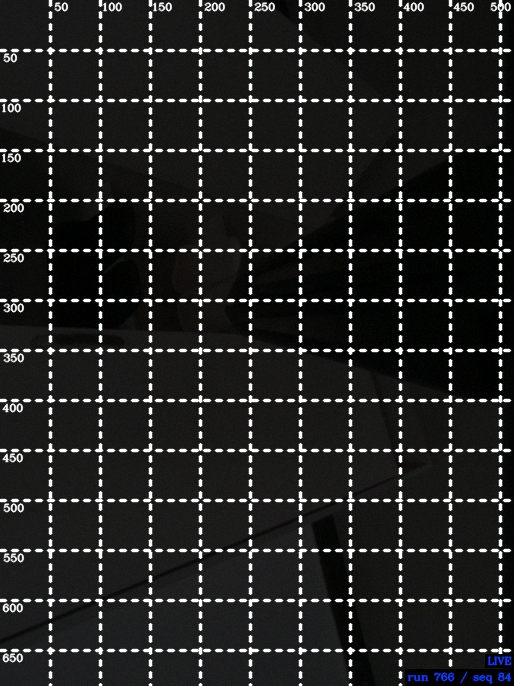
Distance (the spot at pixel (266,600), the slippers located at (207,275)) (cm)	55.8
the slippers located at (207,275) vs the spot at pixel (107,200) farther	slippers located at (207,275)
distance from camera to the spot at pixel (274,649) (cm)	77.7
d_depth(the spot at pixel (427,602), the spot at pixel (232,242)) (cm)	13.3
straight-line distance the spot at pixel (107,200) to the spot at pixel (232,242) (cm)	18.6
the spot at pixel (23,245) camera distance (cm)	70.6
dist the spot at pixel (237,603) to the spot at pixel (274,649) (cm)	10.9
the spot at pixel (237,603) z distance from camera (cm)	75.8
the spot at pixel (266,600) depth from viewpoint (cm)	79.8
